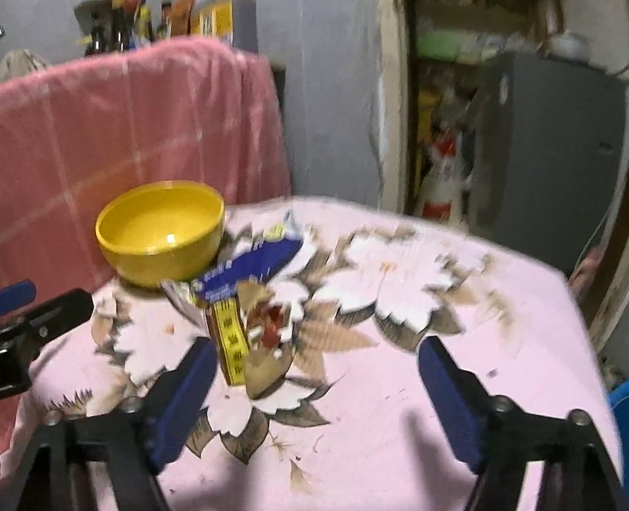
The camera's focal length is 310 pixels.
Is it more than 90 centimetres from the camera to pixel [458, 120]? Yes.
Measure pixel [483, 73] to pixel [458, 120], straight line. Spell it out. Thirty-five centimetres.
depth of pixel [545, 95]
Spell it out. Sixty-five centimetres.
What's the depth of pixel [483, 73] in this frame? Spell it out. Ninety-six centimetres.
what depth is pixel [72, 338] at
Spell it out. Twenty centimetres.
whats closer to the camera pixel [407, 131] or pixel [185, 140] Pixel [185, 140].
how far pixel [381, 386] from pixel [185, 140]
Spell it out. Thirty-seven centimetres.
